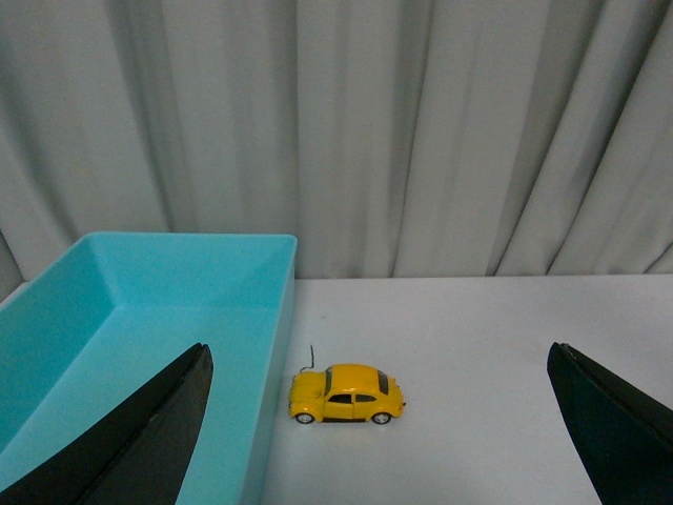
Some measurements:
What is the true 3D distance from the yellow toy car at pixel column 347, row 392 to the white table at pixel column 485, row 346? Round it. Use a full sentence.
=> The yellow toy car and the white table sit about 19 cm from each other.
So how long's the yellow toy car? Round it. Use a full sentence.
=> The longest measurement of the yellow toy car is around 10 cm.
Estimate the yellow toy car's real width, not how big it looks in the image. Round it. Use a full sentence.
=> The yellow toy car is approximately 5 cm in width.
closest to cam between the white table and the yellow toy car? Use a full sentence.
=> In this photo, of the white table and the yellow toy car, the one closer to the camera is the yellow toy car.
